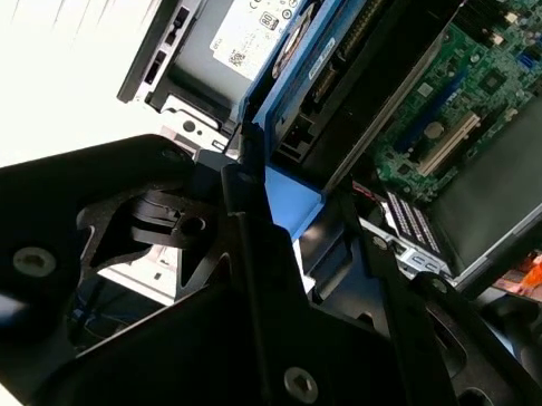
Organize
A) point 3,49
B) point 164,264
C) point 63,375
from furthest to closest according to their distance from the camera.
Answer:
1. point 164,264
2. point 3,49
3. point 63,375

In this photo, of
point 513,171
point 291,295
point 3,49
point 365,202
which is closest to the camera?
point 291,295

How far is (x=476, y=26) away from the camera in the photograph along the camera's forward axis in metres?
0.432

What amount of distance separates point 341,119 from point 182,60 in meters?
0.215

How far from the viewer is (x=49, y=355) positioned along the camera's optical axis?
6.5 centimetres

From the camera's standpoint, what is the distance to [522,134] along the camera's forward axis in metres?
0.459

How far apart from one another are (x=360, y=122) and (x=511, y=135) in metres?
0.408

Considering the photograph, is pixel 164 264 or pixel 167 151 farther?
pixel 164 264

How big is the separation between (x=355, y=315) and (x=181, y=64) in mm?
263

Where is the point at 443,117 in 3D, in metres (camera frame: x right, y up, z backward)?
(0.188, 0.093, -0.484)

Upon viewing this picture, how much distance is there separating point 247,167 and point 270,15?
218 mm

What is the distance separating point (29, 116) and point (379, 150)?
41.0 centimetres

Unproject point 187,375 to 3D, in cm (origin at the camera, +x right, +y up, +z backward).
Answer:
(-1.2, -2.6, -6.6)

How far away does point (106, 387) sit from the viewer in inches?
2.30

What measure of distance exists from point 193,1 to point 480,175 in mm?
358

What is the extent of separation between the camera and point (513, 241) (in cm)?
38.2

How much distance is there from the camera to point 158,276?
635mm

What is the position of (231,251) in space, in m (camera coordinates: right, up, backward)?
(-0.008, -0.010, -0.091)

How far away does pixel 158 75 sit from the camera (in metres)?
0.316

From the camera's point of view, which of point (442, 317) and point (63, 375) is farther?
point (442, 317)

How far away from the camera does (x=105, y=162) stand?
0.093 metres

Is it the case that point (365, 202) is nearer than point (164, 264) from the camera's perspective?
Yes

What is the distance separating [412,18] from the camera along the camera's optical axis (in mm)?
122
